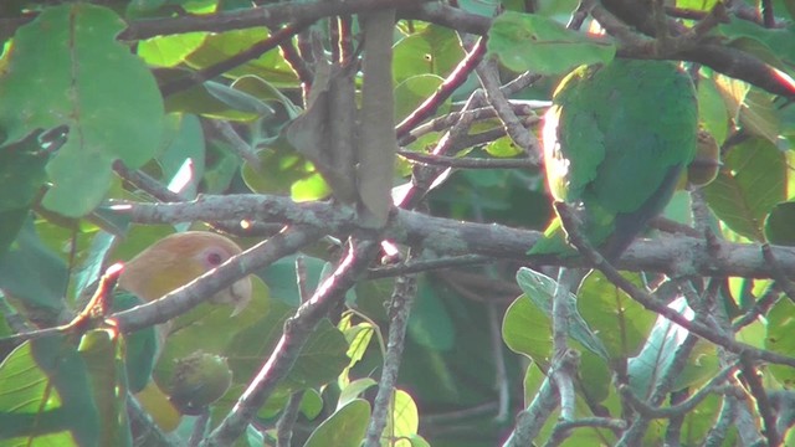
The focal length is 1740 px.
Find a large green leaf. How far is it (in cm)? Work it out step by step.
Pixel: (748, 186)
Endpoints: (733, 230), (765, 140)
Span in the image = sqrt((765 - 733)**2 + (230 - 140)**2) = 96 px
True span ~ 4.6 cm
Distance from the camera = focal length * true span / span in the image = 1740 * 4.6 / 96 = 83.4 cm
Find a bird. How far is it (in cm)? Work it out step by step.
Pixel: (617, 148)
Endpoints: (570, 255), (652, 61)
Span in the image = sqrt((652 - 570)**2 + (255 - 61)**2) = 211 px
True span ~ 11.0 cm
Distance from the camera = focal length * true span / span in the image = 1740 * 11.0 / 211 = 90.7 cm
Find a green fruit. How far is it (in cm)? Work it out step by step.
Pixel: (199, 381)
Endpoints: (175, 406), (222, 358)
Span in the image = sqrt((222 - 175)**2 + (406 - 358)**2) = 67 px
True span ~ 3.0 cm
Distance from the camera = focal length * true span / span in the image = 1740 * 3.0 / 67 = 77.9 cm
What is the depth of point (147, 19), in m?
0.591
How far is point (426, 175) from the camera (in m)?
0.837
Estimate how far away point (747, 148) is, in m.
0.836
